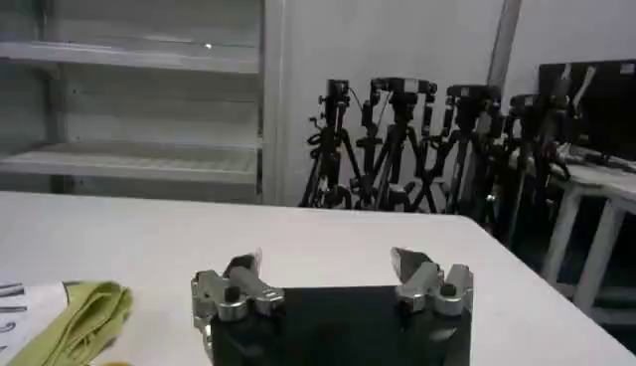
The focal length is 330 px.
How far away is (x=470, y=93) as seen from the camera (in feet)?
4.066

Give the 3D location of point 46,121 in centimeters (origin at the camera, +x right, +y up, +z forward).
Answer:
(-116.4, 28.4, 137.2)

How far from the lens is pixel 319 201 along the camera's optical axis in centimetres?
124.1

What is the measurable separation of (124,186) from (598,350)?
166.6 cm

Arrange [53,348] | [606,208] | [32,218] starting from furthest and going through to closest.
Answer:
[606,208] > [32,218] > [53,348]

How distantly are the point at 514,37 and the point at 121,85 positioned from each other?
183.2cm

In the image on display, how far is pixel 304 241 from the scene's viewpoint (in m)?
0.549

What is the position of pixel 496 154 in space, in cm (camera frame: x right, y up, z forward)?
(68.2, 13.5, 127.9)

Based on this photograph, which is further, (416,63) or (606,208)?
(416,63)

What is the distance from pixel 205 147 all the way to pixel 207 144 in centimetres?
2.6

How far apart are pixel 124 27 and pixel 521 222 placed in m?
1.828

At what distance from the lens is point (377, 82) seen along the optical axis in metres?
1.194

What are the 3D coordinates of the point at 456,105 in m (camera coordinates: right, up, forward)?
(0.540, 0.333, 1.315)

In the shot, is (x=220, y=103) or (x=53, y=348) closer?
(x=53, y=348)

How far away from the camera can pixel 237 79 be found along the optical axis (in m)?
1.397

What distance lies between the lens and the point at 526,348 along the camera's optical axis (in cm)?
34.5

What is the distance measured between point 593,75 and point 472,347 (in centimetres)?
148.5

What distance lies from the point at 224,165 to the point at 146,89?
0.540 m

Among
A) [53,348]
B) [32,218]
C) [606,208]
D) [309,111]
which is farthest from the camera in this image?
[309,111]

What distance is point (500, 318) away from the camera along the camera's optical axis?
389 mm

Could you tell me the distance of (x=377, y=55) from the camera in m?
1.593

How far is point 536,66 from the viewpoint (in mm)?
1650

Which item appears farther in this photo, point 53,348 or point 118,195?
point 118,195
